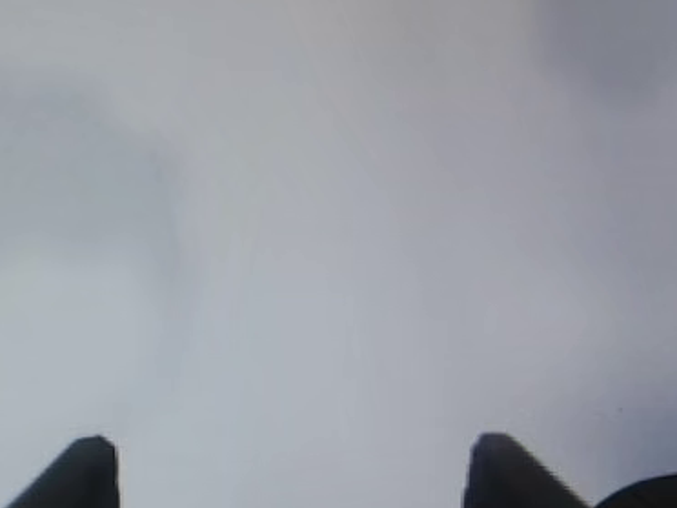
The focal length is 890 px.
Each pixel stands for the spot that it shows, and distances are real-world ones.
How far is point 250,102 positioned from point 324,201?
0.153 ft

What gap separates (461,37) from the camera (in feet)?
1.118

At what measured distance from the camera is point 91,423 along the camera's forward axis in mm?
338

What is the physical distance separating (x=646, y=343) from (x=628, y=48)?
0.111 meters

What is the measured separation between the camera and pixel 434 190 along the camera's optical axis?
13.47 inches

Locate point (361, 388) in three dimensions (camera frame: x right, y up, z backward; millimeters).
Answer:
(9, -52, -343)

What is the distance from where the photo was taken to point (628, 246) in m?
0.347

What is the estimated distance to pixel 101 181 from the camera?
0.334m

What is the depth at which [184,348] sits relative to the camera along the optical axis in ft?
1.111

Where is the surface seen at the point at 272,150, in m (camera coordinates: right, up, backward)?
(-0.025, 0.039, -0.338)

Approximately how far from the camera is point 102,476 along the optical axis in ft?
0.343

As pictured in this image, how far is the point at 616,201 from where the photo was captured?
34.7 centimetres

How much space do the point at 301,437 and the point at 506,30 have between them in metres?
0.172

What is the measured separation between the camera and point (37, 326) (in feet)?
1.099

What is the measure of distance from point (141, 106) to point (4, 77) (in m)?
0.052

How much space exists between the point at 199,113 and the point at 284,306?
0.080 metres

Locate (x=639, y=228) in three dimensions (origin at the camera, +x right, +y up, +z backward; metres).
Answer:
(0.113, 0.010, -0.347)

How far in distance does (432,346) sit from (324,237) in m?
0.059
